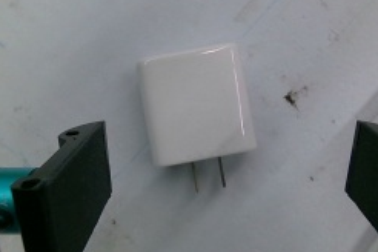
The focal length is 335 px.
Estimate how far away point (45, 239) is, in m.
0.07
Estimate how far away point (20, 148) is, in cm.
16.9
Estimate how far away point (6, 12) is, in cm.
16.9
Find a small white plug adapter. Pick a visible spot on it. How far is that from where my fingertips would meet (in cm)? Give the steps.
Where the fingertips would meet: at (228, 160), depth ≈ 11.4 cm
Small white plug adapter: at (197, 103), depth ≈ 14.4 cm
Forward = object depth − fingertip depth = 14.4 − 11.4 = 3.0 cm
Right of the fingertips ≈ -1.1 cm
Down from the fingertips ≈ -2.2 cm
Straight-line distance = √(forward² + right² + down²) = √(3.0² + (-1.1)² + (-2.2)²) = 3.9 cm
